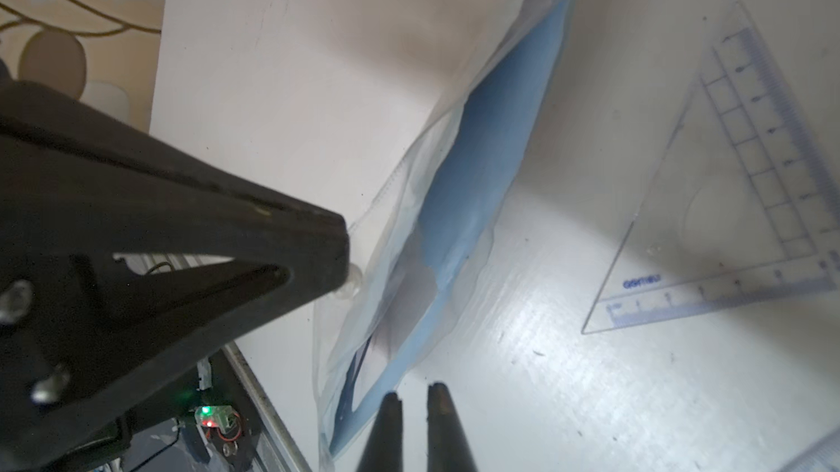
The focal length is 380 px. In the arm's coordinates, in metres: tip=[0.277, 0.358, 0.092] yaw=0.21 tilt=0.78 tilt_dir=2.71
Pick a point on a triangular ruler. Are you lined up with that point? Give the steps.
Triangular ruler: at (745, 231)
Going straight down, the gripper lands at: (528, 326)
Gap right in the picture ≈ 0.067 m
Gap up in the picture ≈ 0.043 m
Picture right, in the arm's axes = (cos(yaw), sin(yaw)) = (cos(0.21), sin(0.21)) = (0.978, 0.208)
Picture up, in the arm's axes = (-sin(yaw), cos(yaw)) = (-0.208, 0.978)
Move = gap right × picture right + gap up × picture up = 0.067 × (0.978, 0.208) + 0.043 × (-0.208, 0.978) = (0.057, 0.056) m
Goal = tip + move = (0.277, 0.358) + (0.057, 0.056) = (0.334, 0.414) m
Distance to move = √(0.057² + 0.056²) = 0.080 m
Lined up (within 0.02 m)? 0.080 ≥ 0.02, so no
